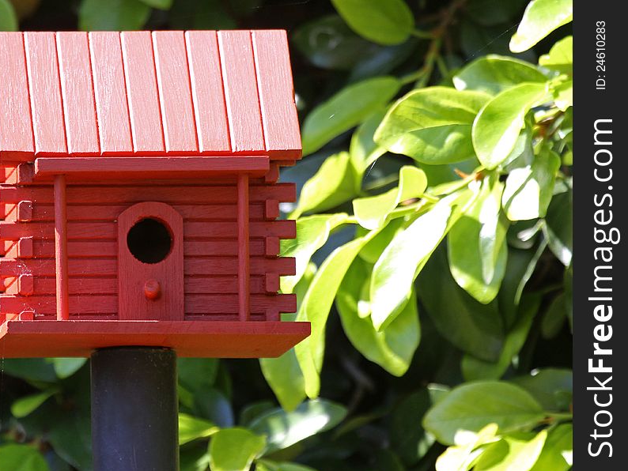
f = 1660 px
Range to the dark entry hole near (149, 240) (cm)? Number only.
113.6
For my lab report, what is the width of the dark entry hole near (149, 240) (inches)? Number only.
1.2
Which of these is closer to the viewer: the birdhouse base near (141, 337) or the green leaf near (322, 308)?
birdhouse base
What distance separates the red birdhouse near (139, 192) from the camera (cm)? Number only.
104.6
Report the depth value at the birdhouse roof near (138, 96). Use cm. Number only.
104.6
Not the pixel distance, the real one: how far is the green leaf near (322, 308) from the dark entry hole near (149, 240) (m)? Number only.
0.137
